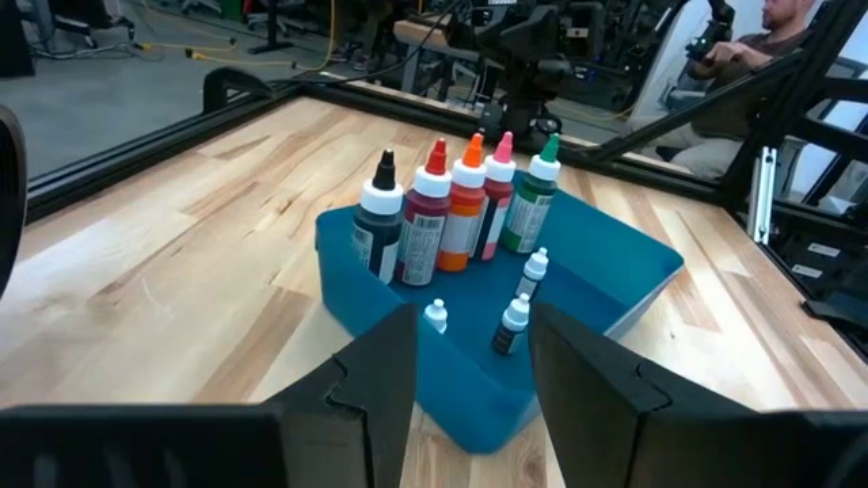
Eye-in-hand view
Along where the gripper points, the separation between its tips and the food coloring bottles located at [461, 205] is 253mm.
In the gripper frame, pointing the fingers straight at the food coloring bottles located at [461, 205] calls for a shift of 9mm to the right and 34mm down.
